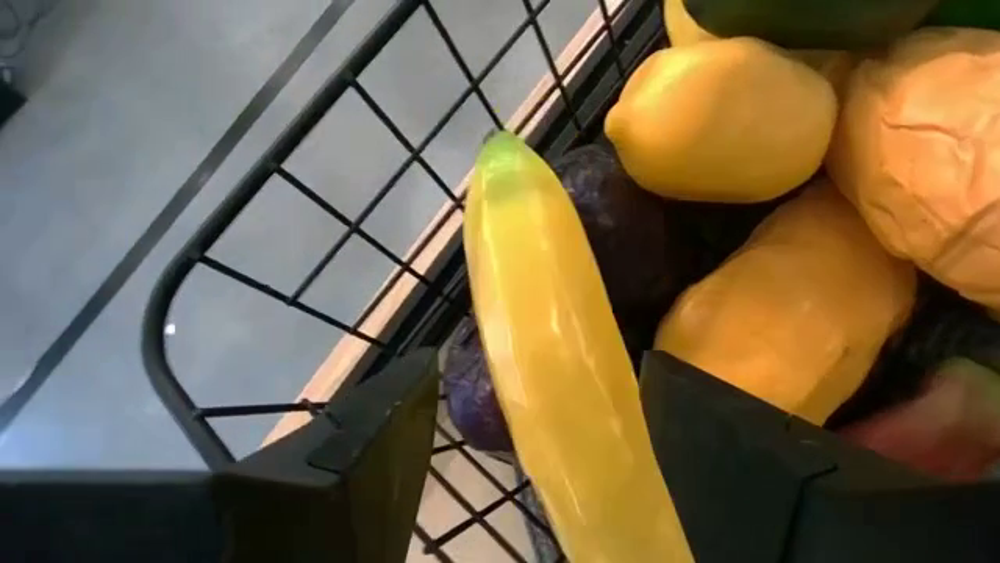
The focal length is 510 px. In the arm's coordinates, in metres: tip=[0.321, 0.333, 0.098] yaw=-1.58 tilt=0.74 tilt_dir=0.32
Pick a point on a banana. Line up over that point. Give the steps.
Banana: at (557, 360)
Where the gripper would land: (563, 385)
Error right in the image ~ -0.001 m
Error up in the image ~ 0.006 m
Image right, in the arm's axes = (cos(yaw), sin(yaw)) = (cos(-1.58), sin(-1.58)) = (-0.009, -1.000)
Image up, in the arm's axes = (-sin(yaw), cos(yaw)) = (1.000, -0.009)
Move = error right * image right + error up * image up = -0.001 * (-0.009, -1.000) + 0.006 * (1.000, -0.009) = (0.006, 0.001) m
Goal = tip + move = (0.321, 0.333) + (0.006, 0.001) = (0.327, 0.334) m
Distance to move = sqrt(0.006**2 + 0.001**2) = 0.006 m
Lined up before the move (within 0.02 m)? 0.006 < 0.02, so yes
